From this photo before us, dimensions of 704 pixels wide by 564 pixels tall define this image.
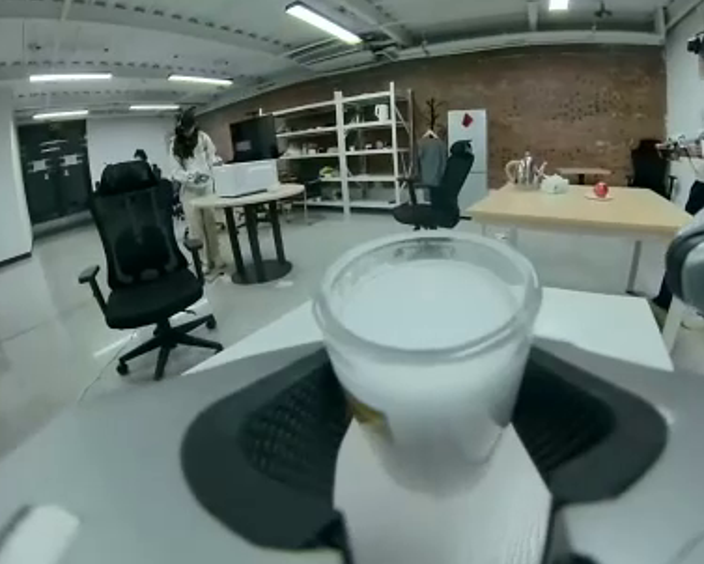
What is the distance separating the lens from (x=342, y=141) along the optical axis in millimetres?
3526

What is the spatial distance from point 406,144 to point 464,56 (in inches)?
55.93

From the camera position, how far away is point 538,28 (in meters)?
1.910

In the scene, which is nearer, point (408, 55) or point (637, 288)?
point (637, 288)

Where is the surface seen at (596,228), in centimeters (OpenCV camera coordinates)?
(78.3, -13.4, 68.1)

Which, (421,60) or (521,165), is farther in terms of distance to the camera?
(421,60)

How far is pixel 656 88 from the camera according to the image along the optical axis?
1.442 m

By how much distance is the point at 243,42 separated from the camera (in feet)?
9.309

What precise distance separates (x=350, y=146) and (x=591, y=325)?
160.69 inches

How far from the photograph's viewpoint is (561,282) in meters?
1.512

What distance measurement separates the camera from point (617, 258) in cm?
157.0

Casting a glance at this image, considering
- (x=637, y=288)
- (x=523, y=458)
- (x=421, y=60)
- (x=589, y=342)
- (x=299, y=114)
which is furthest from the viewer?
(x=299, y=114)

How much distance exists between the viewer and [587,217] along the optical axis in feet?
2.347

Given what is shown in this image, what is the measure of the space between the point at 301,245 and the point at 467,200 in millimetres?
1972

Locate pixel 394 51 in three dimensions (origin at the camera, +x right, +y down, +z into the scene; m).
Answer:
(0.386, -2.895, 2.794)

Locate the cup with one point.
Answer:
(424,310)

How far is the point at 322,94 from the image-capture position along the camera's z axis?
3914mm

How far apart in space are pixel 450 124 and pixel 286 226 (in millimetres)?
2443
